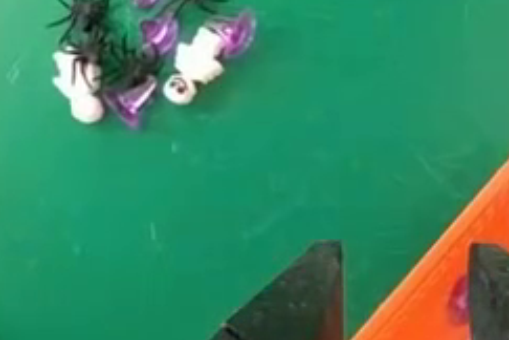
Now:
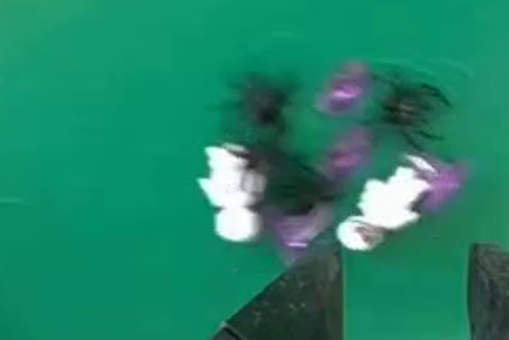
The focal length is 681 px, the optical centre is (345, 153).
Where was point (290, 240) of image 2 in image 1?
[129, 107]
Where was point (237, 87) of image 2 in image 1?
[66, 4]
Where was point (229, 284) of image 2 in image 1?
[91, 157]
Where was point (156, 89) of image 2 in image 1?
[6, 22]
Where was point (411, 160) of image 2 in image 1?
[208, 23]
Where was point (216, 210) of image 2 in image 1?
[69, 101]
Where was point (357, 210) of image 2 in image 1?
[174, 71]
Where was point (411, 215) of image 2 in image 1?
[216, 65]
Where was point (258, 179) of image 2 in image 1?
[94, 67]
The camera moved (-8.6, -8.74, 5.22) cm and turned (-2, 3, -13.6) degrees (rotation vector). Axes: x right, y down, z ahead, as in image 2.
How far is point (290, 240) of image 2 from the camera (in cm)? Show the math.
Match in image 1: (129, 107)
Lens distortion: small
With the camera's turn undone = (129, 107) rotated by (2, -3, 13.6) degrees = (109, 27)
Shift in y = 27 - 240 = -213 px
Pixels from centre = 27 - 153 = -126 px
Depth = (focal length · move down - pixels from centre · move ahead) / shift = (681 · (-8.74) - (-126) · 5.22) / (-213) = (-5951.94 - (-657.72)) / (-213) = -5294.22 / (-213) = 24.9 cm
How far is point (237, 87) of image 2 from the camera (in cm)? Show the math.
Match in image 1: (66, 4)
Lens distortion: small
With the camera's turn undone = (66, 4) rotated by (2, -3, 13.6) degrees = (68, -92)
Shift in y = -92 - 87 = -179 px
Pixels from centre = -92 - 153 = -245 px
Depth = (focal length · move down - pixels from centre · move ahead) / shift = (681 · (-8.74) - (-245) · 5.22) / (-179) = (-5951.94 - (-1278.9)) / (-179) = -4673.04 / (-179) = 26.1 cm
